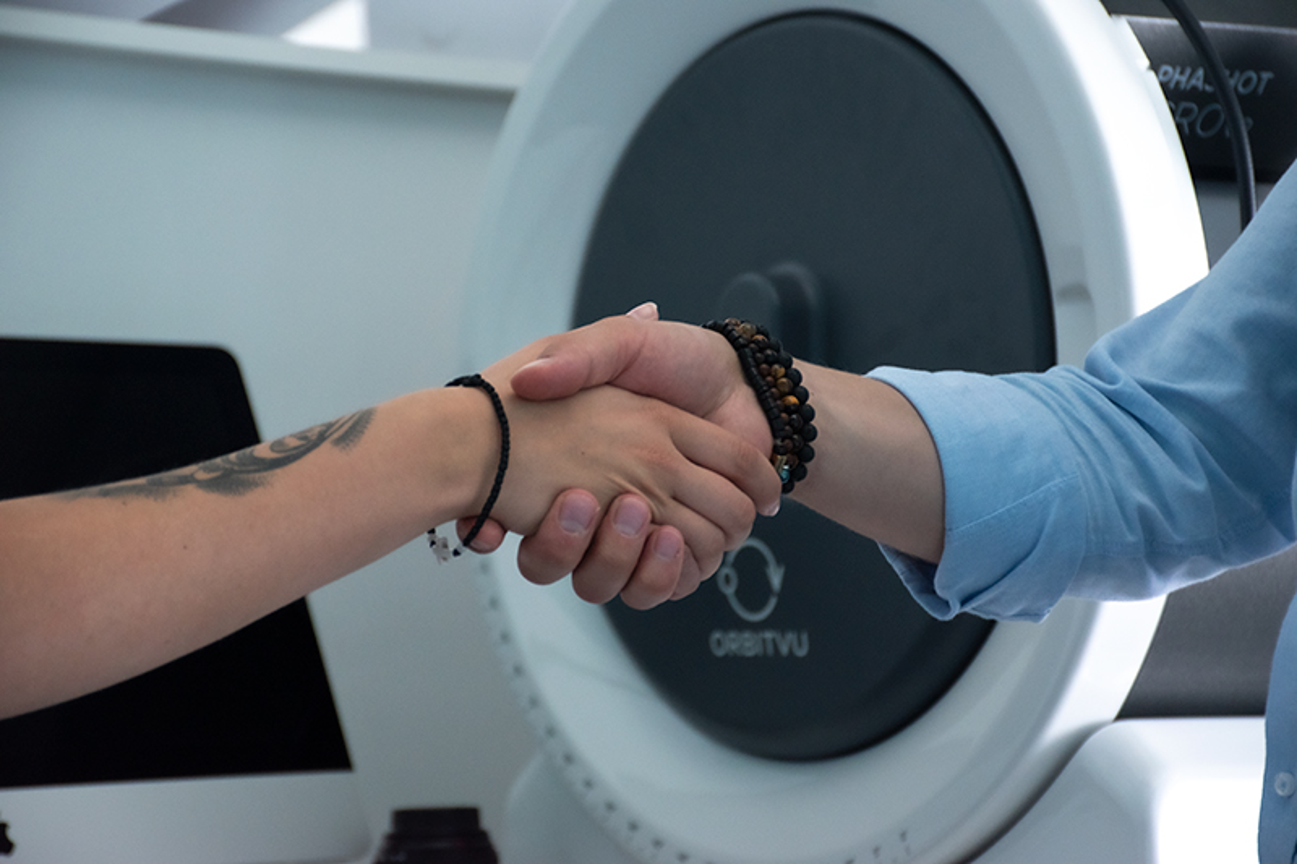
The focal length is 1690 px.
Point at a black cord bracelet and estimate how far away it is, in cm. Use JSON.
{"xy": [495, 485], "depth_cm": 63.9}
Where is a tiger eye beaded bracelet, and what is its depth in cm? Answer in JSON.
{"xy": [775, 396], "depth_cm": 67.6}
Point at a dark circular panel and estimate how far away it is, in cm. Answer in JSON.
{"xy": [855, 287], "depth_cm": 82.7}
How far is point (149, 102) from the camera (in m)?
1.07
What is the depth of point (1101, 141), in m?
0.68
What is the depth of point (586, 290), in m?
1.04
